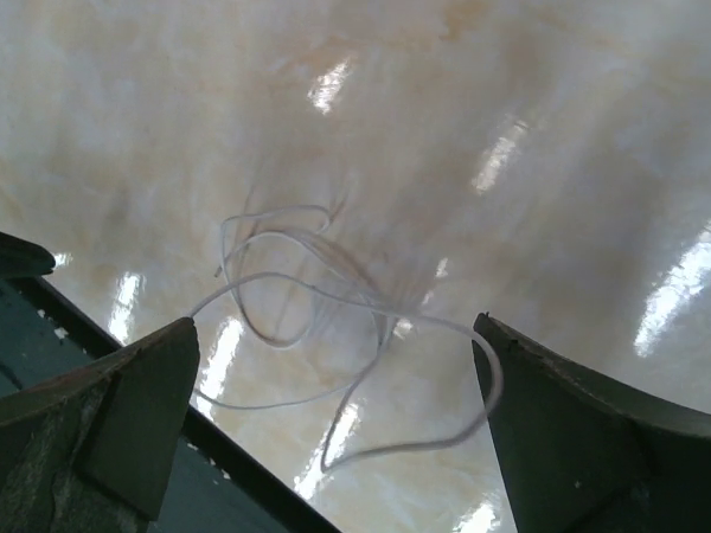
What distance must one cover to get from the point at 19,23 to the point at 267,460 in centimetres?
25.2

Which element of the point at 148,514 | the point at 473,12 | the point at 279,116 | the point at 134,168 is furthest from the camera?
the point at 134,168

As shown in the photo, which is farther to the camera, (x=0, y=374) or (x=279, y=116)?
(x=0, y=374)

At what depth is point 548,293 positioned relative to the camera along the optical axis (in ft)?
0.504

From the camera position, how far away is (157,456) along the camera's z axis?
0.374 feet

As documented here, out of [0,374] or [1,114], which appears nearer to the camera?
[1,114]

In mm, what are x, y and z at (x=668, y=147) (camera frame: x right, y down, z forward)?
(89, -34, 132)

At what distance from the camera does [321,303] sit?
0.191 metres

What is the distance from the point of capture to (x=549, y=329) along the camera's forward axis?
0.156m

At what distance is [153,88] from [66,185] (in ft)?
0.268

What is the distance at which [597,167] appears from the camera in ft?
0.460

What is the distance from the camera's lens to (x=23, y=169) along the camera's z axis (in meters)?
0.254

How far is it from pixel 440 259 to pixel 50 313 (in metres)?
0.237

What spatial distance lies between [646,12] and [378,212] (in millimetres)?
98

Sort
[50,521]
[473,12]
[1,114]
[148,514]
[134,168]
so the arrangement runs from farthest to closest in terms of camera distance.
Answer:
[1,114]
[134,168]
[473,12]
[148,514]
[50,521]

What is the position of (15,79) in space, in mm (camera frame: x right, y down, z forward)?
(-180, -99, 240)

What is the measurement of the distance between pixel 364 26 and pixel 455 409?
143mm

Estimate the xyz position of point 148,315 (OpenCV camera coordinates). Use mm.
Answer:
(-106, 25, 236)

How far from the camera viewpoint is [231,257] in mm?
205

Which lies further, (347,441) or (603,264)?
(347,441)

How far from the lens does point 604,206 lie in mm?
142

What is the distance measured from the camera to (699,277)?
136 millimetres

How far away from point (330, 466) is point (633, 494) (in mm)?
157
